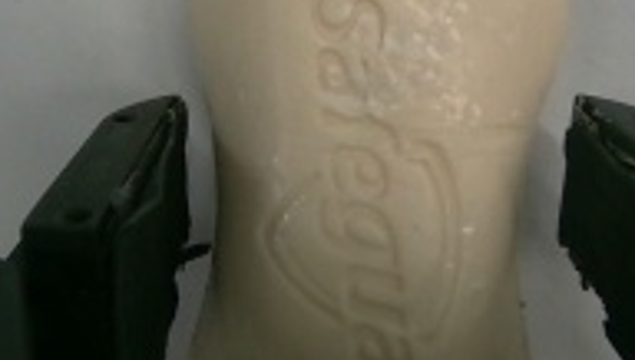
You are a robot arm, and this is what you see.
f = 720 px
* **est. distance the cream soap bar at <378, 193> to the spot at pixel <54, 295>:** 4 cm
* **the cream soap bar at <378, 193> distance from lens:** 8 cm
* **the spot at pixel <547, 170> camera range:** 12 cm
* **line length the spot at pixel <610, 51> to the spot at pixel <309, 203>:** 7 cm
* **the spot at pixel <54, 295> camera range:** 7 cm
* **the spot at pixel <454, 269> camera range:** 8 cm
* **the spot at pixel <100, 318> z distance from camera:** 7 cm
